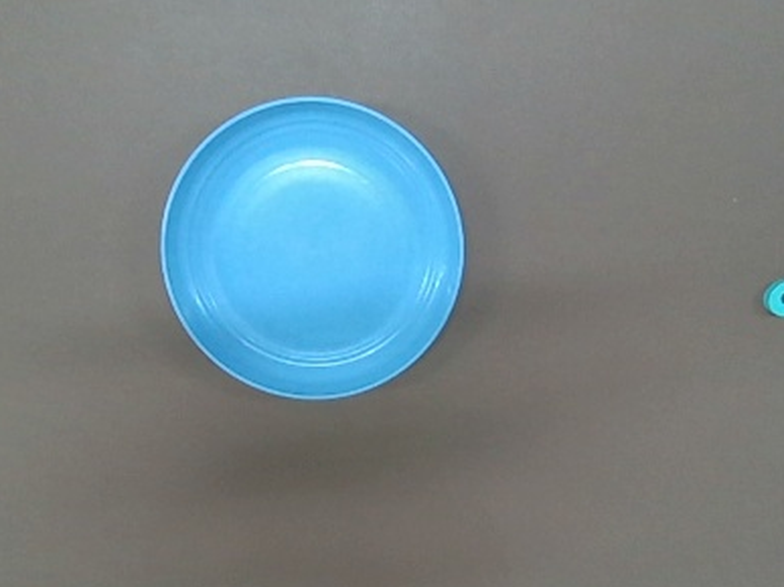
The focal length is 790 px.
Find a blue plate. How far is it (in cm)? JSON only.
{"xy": [312, 229], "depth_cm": 52.5}
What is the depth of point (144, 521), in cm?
59.4
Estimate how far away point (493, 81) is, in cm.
50.6
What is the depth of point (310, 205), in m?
0.520
